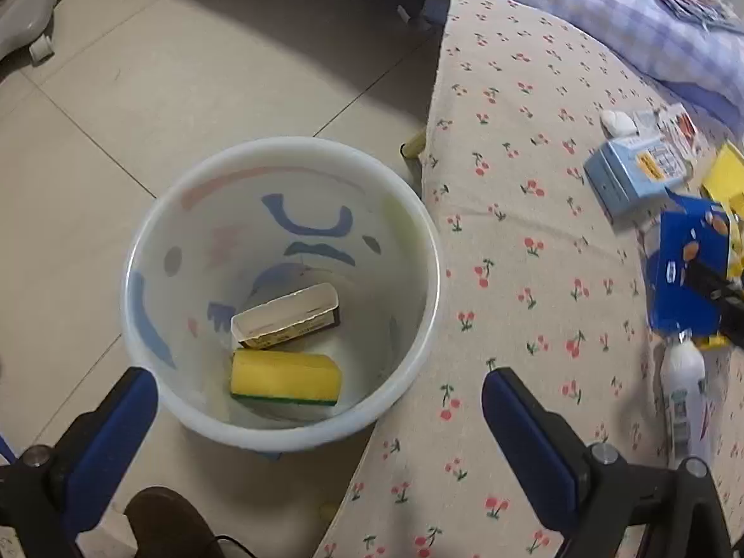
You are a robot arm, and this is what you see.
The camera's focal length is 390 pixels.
Camera-wise, the small carton at x=287, y=316 or the low table at x=526, y=243, which is closer?
Answer: the low table
Could you tell me how far apart the yellow sponge at x=284, y=378 and the low table at x=526, y=243 really are?
Answer: 0.204 m
What is the true length of the small carton at x=287, y=316, not its size in pixels?
Answer: 0.094 m
Camera-to-yellow sponge at x=284, y=378 range?
Answer: 0.301 m
